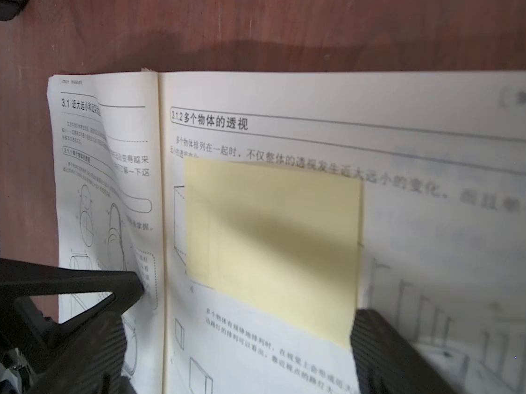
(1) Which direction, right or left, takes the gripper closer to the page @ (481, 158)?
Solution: Right
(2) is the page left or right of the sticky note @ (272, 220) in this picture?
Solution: Right
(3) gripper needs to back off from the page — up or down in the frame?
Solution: Down
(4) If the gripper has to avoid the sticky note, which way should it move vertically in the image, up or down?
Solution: Down
